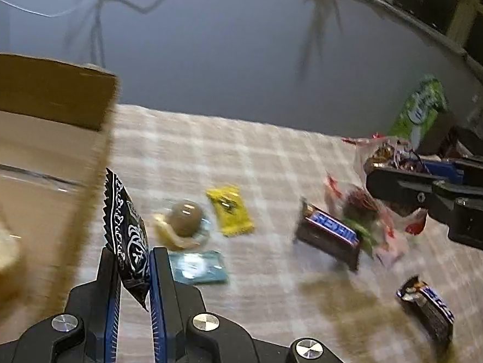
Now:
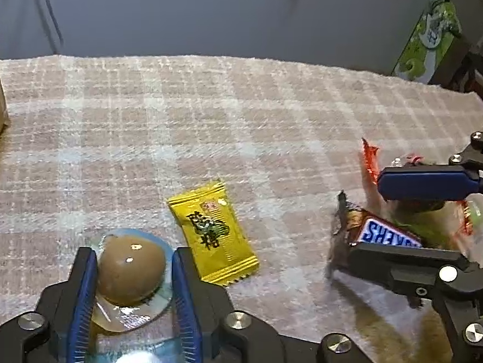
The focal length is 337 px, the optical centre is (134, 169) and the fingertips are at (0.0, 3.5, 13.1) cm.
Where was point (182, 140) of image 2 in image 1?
[213, 164]
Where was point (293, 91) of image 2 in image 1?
[281, 144]
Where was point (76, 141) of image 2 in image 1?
[154, 155]
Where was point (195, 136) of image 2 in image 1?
[220, 163]
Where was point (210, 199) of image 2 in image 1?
[229, 192]
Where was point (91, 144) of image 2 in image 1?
[163, 159]
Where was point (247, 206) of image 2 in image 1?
[250, 201]
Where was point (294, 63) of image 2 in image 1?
[288, 129]
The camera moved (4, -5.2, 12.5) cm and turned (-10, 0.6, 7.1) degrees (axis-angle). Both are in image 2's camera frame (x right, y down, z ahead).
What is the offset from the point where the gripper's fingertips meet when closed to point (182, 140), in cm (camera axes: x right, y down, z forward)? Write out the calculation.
In image 1: (213, 164)
Lens distortion: small
Without the rotation = (213, 164) rotated by (10, -0.6, -7.1) degrees = (206, 95)
Shift in y = 95 - 140 = -45 px
Pixels from centre = 95 - 169 = -74 px
Depth = (focal length * move down - pixels from centre * move ahead) / shift = (337 * (-5.2) - (-74) * 12.5) / (-45) = (-1752.4 - (-925)) / (-45) = -827.4 / (-45) = 18.4 cm
Right of the camera = (x - centre x) * depth / focal length = (182 - 134) * 18.4 / 337 = 2.6 cm
Down from the camera = (y - centre y) * depth / focal length = (140 - 169) * 18.4 / 337 = -1.6 cm
Offset = (right, down, depth) - fingertips = (2.6, -1.6, 18.4) - (0.0, 3.5, 13.1) = (2.6, -5.1, 5.3) cm
Between the fingers? no
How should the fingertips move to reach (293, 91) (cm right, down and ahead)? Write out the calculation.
In image 1: (281, 144)
Lens distortion: too large to triangulate
Estimated depth ≈ 22.0 cm
Right of the camera ≈ 11.5 cm
Down from the camera ≈ -5.7 cm
Offset = (right, down, depth) - fingertips = (11.5, -5.7, 22.0) - (0.0, 3.5, 13.1) = (11.5, -9.2, 8.9) cm
Between the fingers? no
